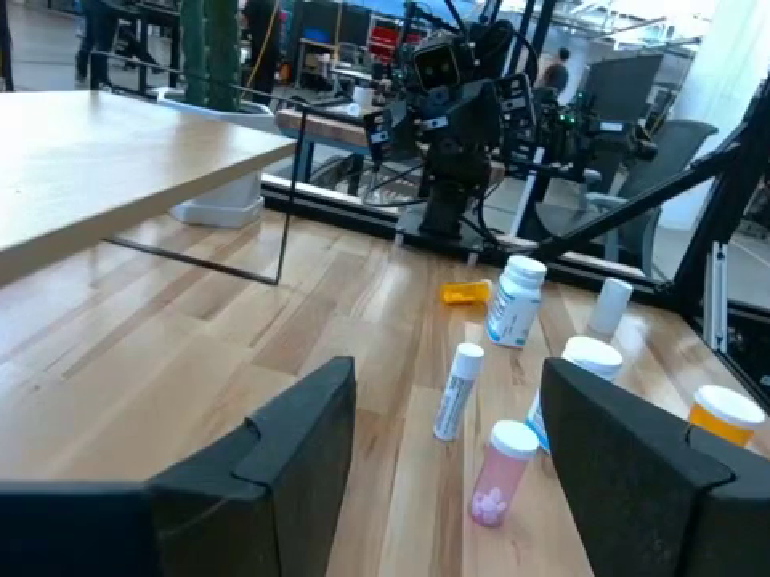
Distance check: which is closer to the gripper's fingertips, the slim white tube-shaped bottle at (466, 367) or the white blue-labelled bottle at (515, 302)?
the slim white tube-shaped bottle
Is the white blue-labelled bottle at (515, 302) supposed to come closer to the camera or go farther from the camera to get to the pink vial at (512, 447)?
closer
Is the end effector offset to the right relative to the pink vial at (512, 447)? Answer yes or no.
no
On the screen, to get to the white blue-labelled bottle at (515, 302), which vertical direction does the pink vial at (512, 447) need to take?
up
